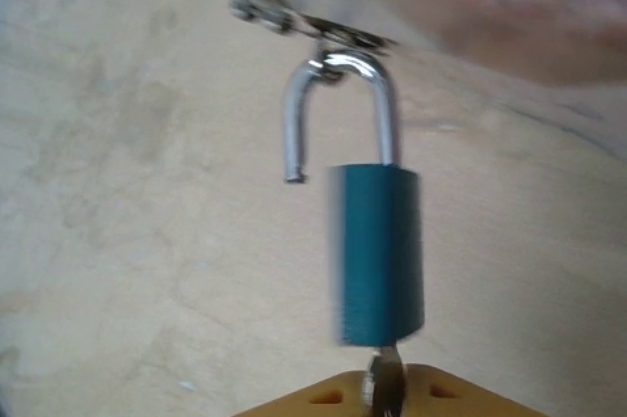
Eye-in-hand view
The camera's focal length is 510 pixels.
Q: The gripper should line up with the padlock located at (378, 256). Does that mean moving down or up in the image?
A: Up
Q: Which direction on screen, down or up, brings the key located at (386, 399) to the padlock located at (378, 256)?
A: Up
